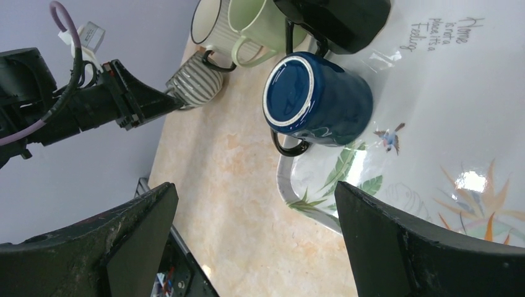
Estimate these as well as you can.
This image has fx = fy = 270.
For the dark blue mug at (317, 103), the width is 11.4 centimetres.
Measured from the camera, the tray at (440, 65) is 24.1 centimetres away.
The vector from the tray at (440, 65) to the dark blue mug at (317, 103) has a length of 11.9 centimetres.
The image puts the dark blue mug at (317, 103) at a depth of 23.8 centimetres.
